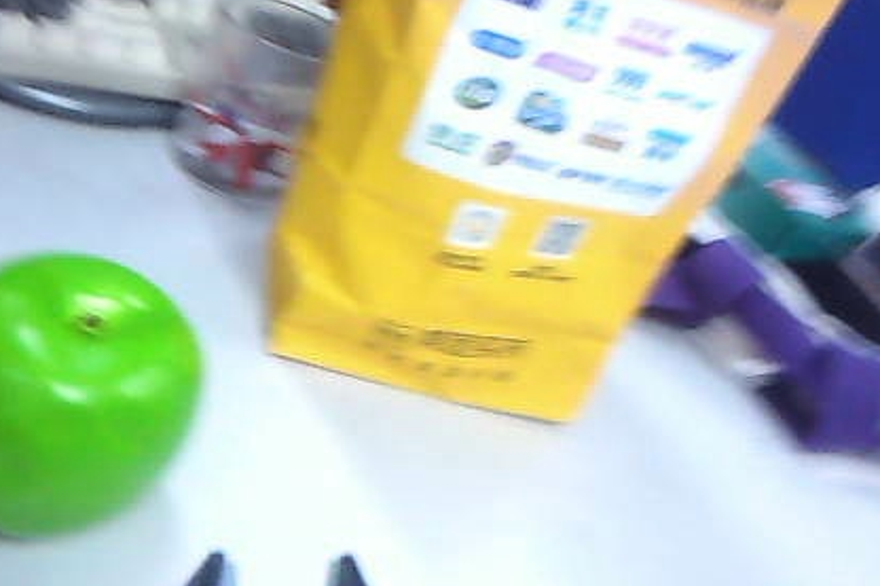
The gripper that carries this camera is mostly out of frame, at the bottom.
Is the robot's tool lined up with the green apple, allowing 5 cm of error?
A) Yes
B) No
B
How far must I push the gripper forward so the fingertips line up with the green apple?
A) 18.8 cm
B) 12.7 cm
B
